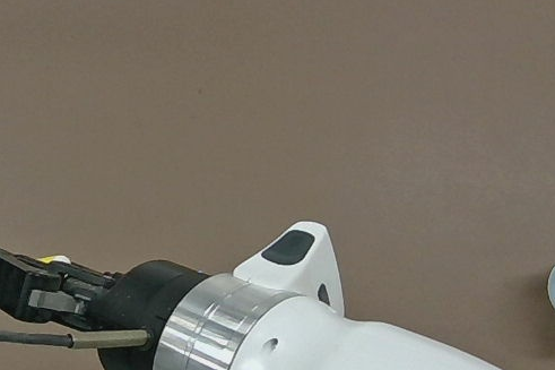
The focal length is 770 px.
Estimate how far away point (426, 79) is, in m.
0.918
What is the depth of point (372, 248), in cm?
88.4
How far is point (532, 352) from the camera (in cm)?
86.2
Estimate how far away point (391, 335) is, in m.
0.332
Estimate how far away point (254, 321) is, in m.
0.357
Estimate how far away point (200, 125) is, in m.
0.901
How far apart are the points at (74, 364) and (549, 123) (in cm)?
61.3
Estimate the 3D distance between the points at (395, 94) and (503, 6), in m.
0.174
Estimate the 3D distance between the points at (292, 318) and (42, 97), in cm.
62.4
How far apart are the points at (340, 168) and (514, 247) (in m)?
0.218
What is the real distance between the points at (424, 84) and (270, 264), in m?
0.597
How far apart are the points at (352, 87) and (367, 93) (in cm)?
2.0
